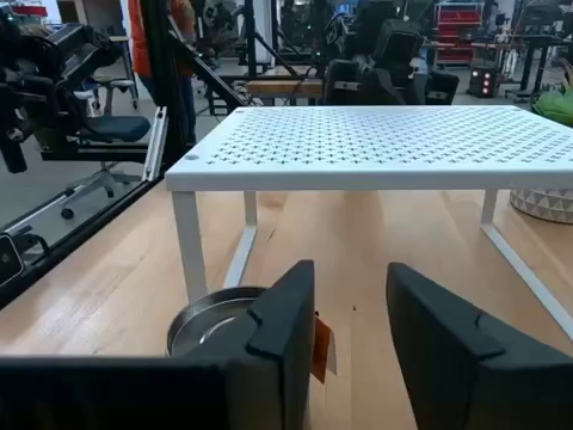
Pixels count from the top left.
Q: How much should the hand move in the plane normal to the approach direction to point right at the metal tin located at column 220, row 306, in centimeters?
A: left: 6.8; down: 7.4
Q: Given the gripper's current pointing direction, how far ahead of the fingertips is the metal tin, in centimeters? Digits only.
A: 9.6
